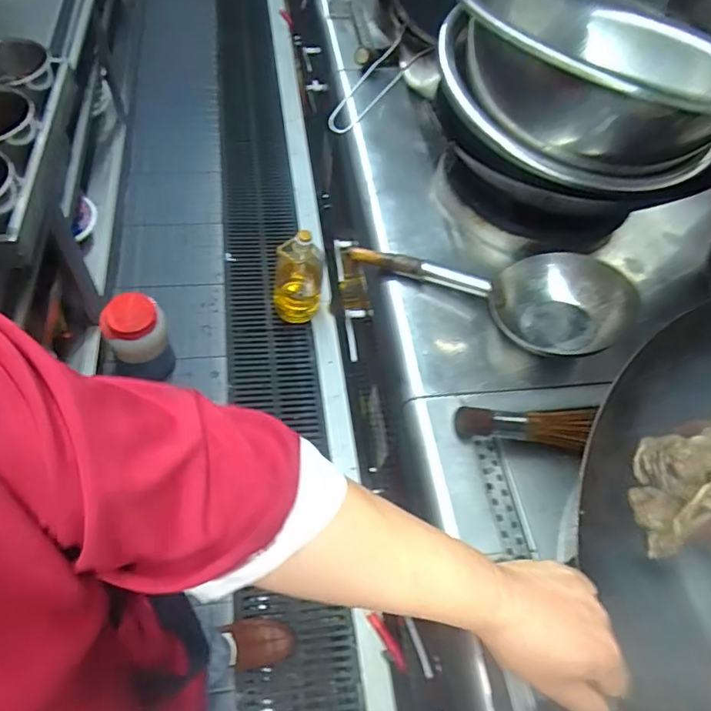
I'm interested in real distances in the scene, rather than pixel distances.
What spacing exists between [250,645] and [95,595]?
3.616 ft

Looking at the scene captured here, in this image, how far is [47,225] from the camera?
3.411 feet

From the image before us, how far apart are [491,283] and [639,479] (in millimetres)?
352

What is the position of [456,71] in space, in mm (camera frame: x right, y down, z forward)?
(166, -478, 859)

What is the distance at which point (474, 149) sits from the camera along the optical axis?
2.666 feet

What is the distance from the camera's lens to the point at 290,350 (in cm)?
173.7

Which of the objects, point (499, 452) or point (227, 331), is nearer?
point (499, 452)

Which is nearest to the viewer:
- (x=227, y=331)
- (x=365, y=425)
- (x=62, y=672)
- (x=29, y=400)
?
(x=29, y=400)

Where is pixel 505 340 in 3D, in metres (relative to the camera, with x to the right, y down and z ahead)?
(0.234, -0.027, 0.844)

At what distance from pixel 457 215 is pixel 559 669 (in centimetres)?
80.0

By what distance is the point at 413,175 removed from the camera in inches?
42.18

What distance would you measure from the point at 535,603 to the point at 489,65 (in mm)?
788

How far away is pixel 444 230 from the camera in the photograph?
0.95 m

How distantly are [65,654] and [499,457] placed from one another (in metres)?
0.68

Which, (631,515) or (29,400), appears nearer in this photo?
(29,400)

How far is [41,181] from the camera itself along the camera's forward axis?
0.97 m

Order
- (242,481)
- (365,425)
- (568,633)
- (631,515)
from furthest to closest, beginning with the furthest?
(365,425) → (631,515) → (568,633) → (242,481)

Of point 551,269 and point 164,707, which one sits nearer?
point 164,707

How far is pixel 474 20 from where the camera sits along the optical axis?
0.76m

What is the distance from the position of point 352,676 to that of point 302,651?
0.13 m

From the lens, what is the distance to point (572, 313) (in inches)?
34.46

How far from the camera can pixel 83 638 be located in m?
0.27

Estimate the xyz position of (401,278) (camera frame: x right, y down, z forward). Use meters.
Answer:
(0.075, -0.135, 0.890)
